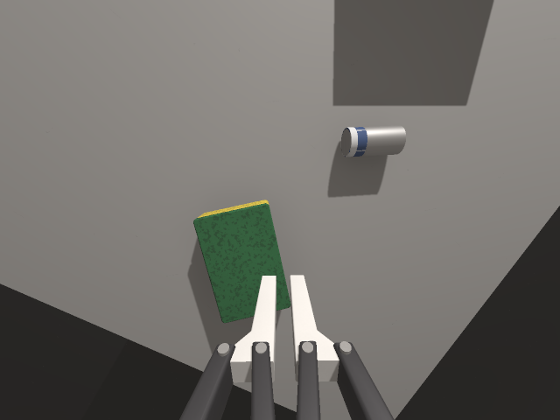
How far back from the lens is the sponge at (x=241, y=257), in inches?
7.5 in
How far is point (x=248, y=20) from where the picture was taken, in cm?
18.9 cm
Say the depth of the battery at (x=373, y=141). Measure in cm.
18.9 cm
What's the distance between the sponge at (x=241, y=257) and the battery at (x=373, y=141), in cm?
15.4 cm
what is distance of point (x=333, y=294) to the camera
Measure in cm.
23.9 cm
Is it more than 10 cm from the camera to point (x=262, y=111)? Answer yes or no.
Yes
